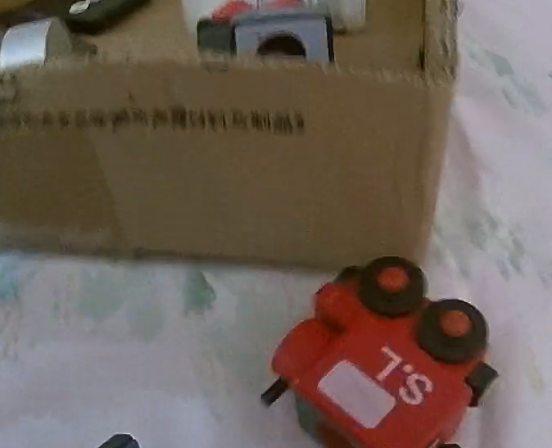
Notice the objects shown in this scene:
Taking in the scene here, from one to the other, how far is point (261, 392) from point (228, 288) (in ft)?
0.129

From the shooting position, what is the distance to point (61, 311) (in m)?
0.195

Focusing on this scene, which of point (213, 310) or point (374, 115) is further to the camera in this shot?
point (213, 310)

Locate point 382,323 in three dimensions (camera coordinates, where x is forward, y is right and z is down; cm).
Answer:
(15.3, 2.7, 2.5)

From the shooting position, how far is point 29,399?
172 millimetres

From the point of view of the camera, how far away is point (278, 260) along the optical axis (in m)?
0.191

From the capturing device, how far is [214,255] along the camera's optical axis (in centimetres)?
19.5

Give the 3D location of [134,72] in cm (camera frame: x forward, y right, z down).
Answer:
(14.8, -3.5, -3.9)

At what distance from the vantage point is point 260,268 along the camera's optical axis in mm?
200

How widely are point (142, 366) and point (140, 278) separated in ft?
0.113

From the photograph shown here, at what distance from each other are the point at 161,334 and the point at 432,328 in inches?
3.33

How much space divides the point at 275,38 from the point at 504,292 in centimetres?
11.5

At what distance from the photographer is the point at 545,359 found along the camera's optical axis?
0.564 feet

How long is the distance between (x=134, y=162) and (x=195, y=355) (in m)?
0.060

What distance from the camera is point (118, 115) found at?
0.159 meters

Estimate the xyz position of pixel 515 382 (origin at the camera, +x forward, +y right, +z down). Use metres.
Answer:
(0.167, 0.072, 0.046)

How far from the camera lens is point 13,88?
0.157 m

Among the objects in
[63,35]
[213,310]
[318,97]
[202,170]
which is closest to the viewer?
[318,97]

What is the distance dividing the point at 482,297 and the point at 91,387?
0.417ft

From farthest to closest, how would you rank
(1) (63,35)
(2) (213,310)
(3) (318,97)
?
(1) (63,35) → (2) (213,310) → (3) (318,97)

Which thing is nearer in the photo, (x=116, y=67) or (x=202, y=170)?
(x=116, y=67)

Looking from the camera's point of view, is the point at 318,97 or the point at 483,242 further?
the point at 483,242

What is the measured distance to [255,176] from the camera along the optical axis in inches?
6.56
